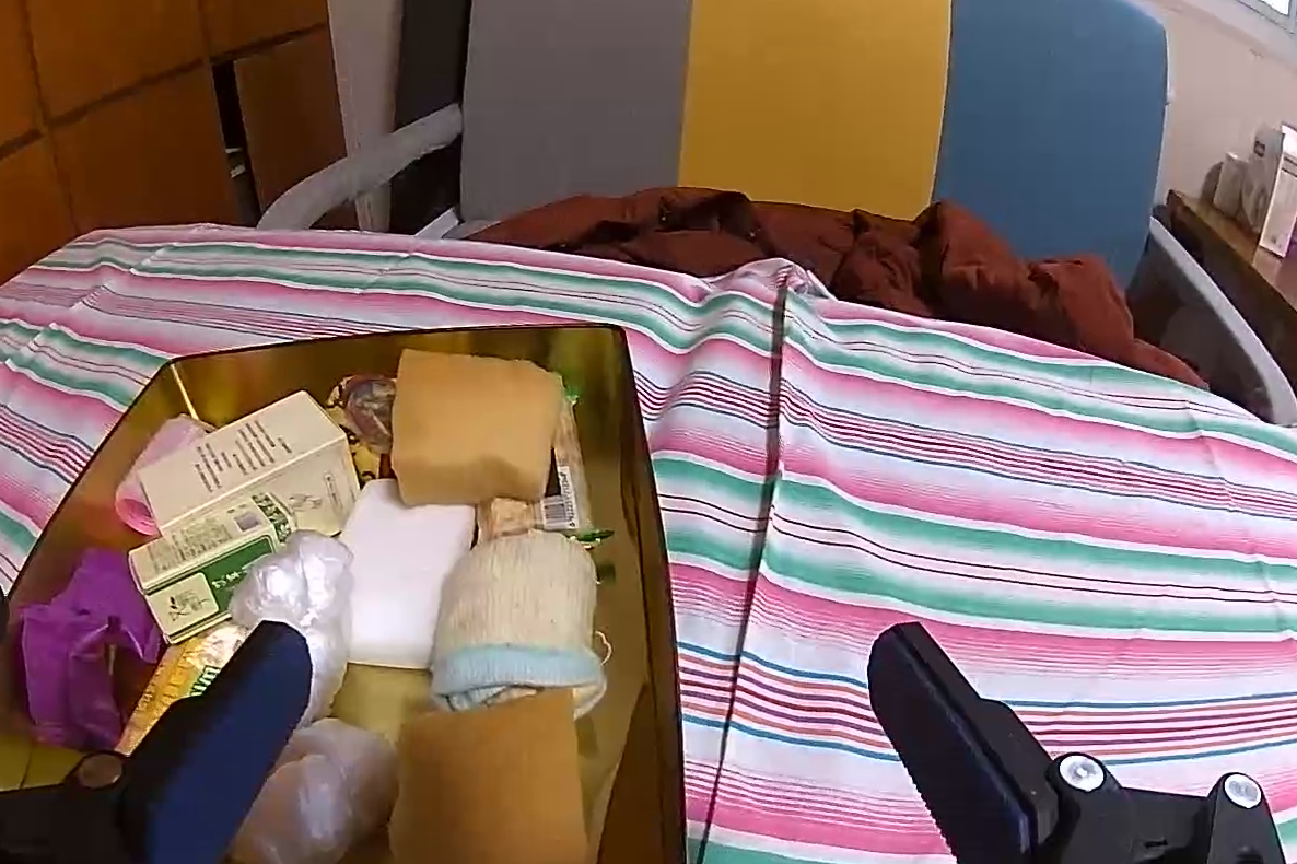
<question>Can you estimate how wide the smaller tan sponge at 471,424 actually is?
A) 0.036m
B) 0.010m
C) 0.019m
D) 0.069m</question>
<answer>D) 0.069m</answer>
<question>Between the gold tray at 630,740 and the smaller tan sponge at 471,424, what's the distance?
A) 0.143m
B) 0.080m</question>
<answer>A) 0.143m</answer>
